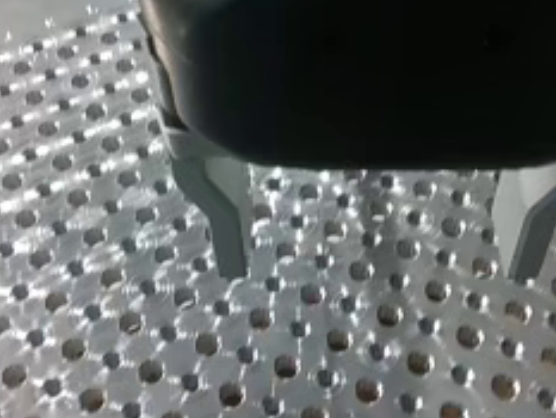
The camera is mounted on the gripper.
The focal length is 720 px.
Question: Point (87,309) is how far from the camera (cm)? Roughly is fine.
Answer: 26 centimeters

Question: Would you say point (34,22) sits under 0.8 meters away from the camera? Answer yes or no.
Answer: Yes

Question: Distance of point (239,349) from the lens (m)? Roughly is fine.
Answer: 0.25 meters

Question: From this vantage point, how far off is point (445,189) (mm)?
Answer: 279 millimeters

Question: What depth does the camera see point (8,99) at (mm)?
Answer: 321 millimeters

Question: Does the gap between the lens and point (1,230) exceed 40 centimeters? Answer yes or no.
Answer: No

